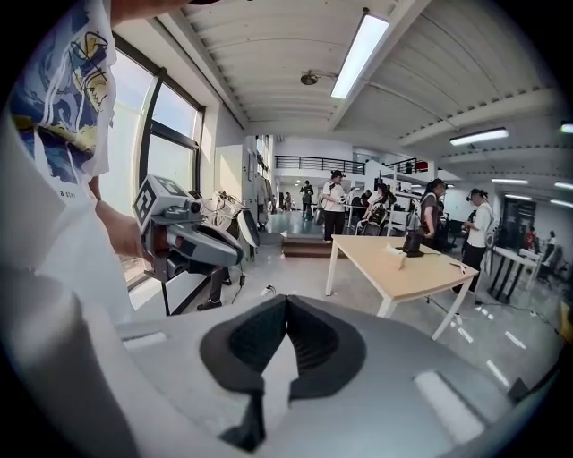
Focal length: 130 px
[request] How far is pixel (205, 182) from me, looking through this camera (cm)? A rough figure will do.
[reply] 174 cm.
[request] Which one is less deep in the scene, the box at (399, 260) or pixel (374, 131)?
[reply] The box at (399, 260).
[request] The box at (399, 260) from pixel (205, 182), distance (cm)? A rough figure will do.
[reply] 232 cm.
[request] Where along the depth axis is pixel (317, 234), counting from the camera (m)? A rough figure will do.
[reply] 3.41 m.
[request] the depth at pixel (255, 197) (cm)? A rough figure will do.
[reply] 248 cm.
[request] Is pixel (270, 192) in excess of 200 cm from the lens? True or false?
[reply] True.
